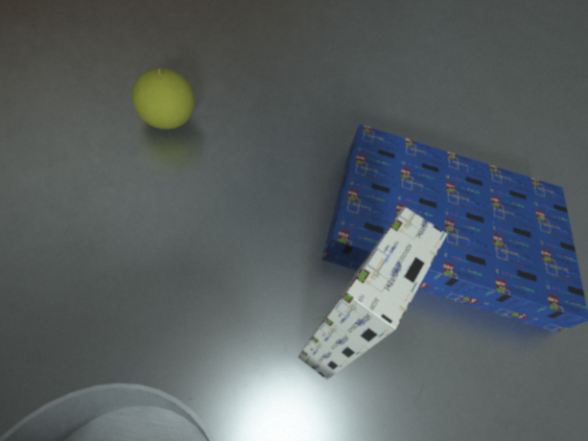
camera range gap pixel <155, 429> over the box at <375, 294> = 10 cm
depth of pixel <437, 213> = 46 cm
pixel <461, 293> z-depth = 43 cm
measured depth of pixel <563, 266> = 44 cm
